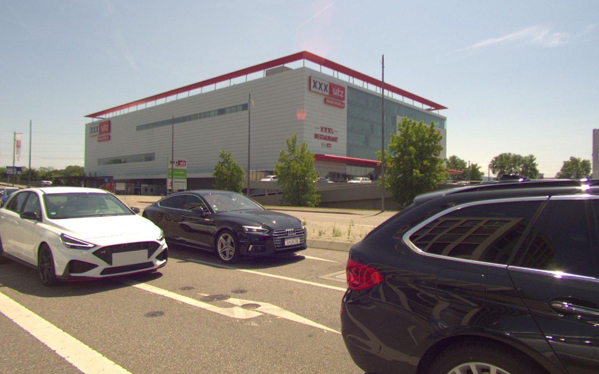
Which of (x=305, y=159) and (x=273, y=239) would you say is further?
(x=305, y=159)

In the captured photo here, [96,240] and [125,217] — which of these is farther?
[125,217]

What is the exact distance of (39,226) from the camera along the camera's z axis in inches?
245

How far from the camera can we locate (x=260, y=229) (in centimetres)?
748

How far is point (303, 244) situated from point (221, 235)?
5.24 feet

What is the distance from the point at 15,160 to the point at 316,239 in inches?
3203

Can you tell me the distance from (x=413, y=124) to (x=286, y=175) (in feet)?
47.5

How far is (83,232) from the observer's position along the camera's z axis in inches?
235

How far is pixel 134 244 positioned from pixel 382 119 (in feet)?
87.0

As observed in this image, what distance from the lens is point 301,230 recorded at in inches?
316

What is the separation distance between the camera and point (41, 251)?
614 cm

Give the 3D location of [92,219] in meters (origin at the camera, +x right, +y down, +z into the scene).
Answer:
(-3.36, 0.52, 6.45)

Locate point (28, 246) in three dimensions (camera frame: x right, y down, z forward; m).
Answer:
(-4.40, 0.95, 6.45)

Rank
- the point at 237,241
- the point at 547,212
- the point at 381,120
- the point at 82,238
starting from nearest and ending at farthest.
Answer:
the point at 547,212, the point at 82,238, the point at 237,241, the point at 381,120

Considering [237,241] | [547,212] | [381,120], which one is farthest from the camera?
[381,120]

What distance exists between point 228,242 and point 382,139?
975 inches

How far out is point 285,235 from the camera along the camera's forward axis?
25.3ft

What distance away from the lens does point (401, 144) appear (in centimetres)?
3403

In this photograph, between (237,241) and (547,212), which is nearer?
(547,212)

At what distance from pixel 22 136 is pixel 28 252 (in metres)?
81.4

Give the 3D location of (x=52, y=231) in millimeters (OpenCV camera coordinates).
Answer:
(-3670, 653, 5918)

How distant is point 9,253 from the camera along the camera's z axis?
7.09 meters

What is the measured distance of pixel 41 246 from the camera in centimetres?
605
